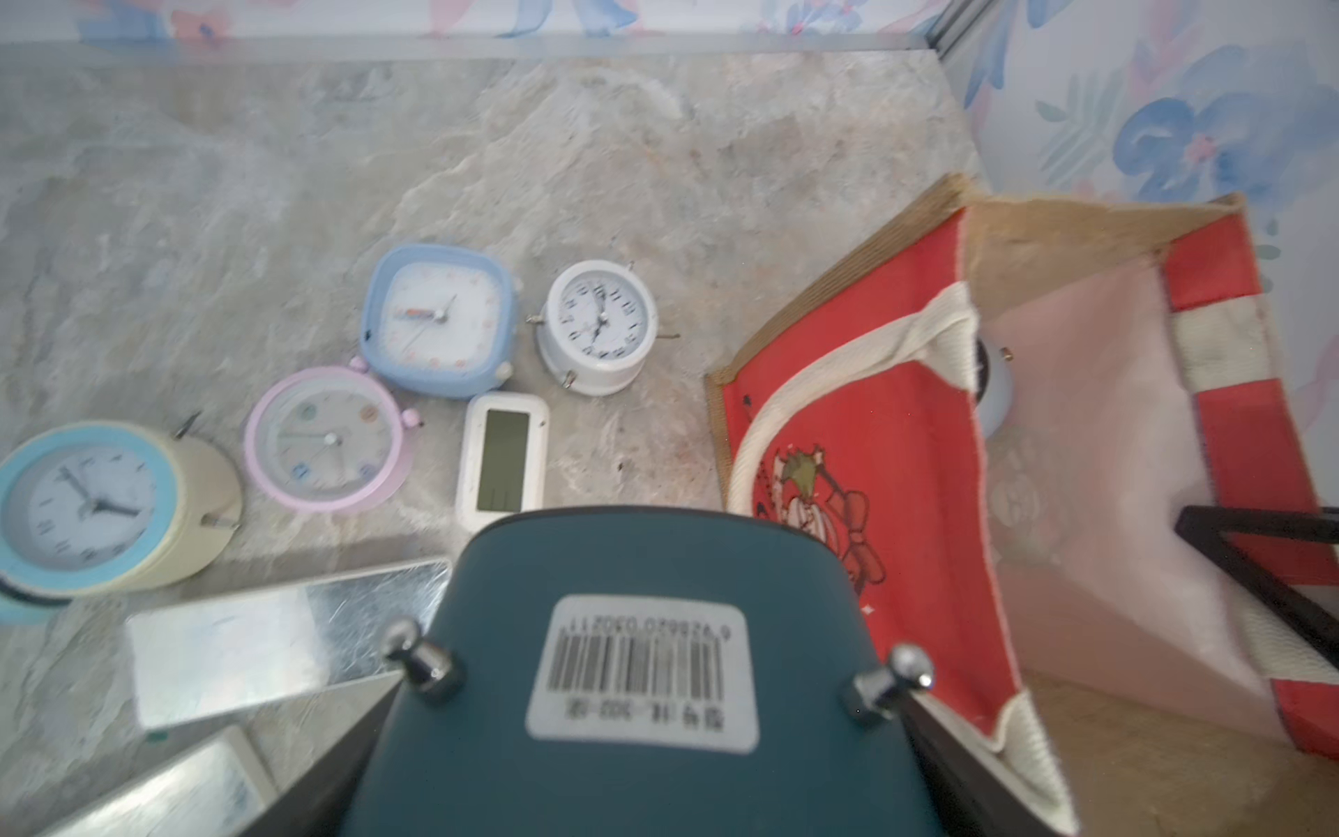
To grasp the blue square clock, what opening width is needed?
Looks like 9.3 cm.
Compute the depth of the canvas bag in camera coordinates.
Roughly 24.0 cm.
Calculate the distance from the blue square clock at (439,312) to the canvas bag at (844,428).
It comes to 26.0 cm.
the depth at the blue square clock?
It's 31.0 cm away.
